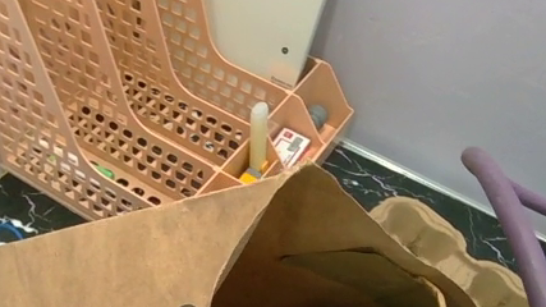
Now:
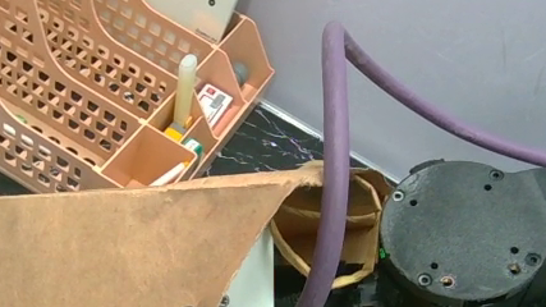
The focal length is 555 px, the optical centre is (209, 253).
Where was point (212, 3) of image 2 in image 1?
[286, 51]
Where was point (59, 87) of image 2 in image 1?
[142, 142]
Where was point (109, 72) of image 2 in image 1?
[190, 124]
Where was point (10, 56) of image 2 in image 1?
[99, 118]
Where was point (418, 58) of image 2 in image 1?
[504, 85]
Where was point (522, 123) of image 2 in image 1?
out of view
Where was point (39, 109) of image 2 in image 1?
[125, 163]
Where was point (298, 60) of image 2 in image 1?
[377, 98]
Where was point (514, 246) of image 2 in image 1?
moved
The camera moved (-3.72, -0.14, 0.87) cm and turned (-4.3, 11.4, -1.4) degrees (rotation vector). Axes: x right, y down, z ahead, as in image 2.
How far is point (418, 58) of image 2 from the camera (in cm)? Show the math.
In image 1: (504, 85)
Lens distortion: small
Corrected for the turn = (504, 85) rotated by (4.3, -11.4, 1.4) degrees = (384, 60)
Disparity in x = 384 − 418 = -34 px
Pixels from centre = 384 − 209 = 175 px
Depth = (focal length × move right − pixels from centre × move ahead) ÷ disparity = (555 × (-3.72) − 175 × 0.87) ÷ (-34) = (-2064.6 − 152.25) ÷ (-34) = -2216.85 ÷ (-34) = 65.2 cm
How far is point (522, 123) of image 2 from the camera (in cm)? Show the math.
In image 1: out of view, so can't triangulate
Estimated depth ≈ 65.8 cm
